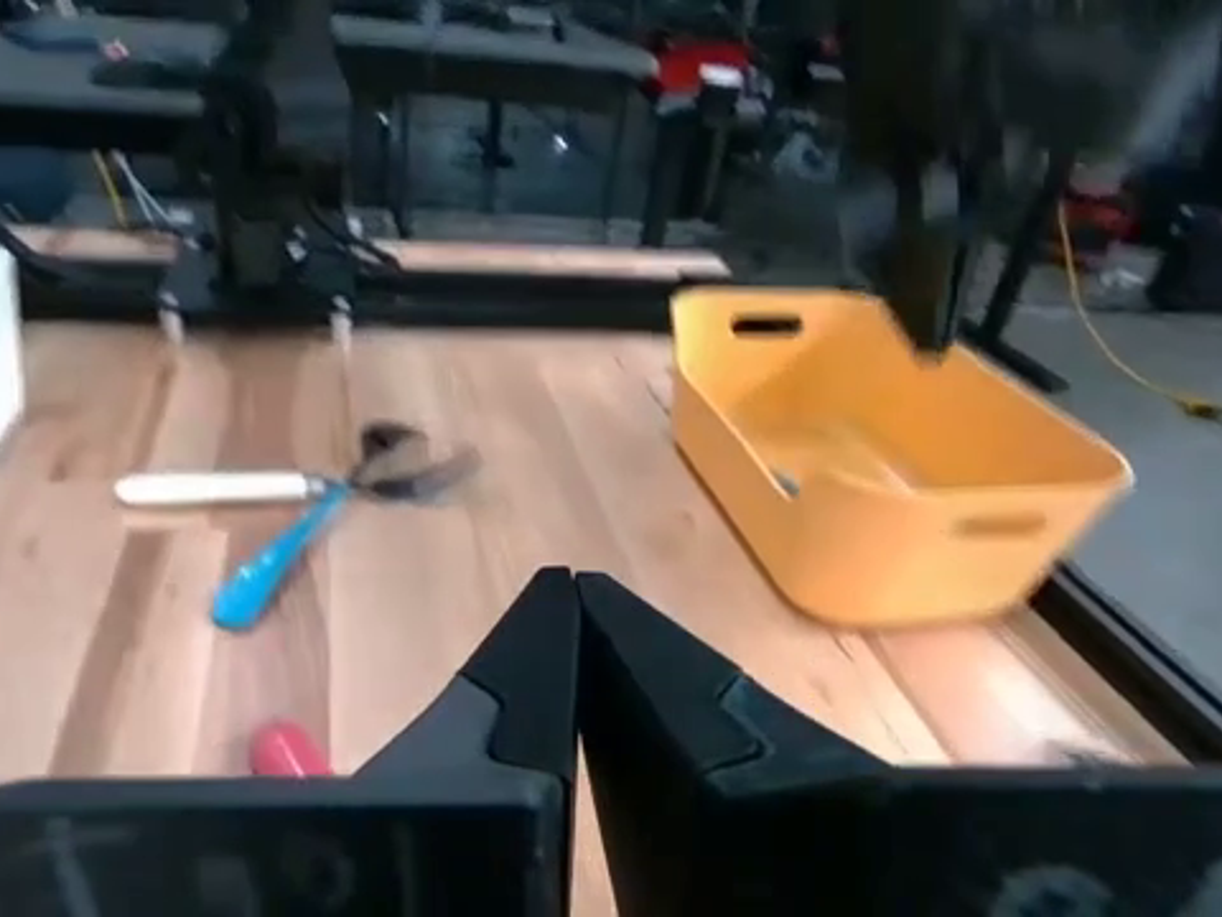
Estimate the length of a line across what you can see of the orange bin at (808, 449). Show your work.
Physical size ≈ 20.9 cm
Edge pixels: (676, 340), (1038, 581)
Apparent size = sqrt((1038 - 676)^2 + (581 - 340)^2) = 435 px
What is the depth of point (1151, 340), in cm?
331.2
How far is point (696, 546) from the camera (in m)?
0.40
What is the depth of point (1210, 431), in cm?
267.3
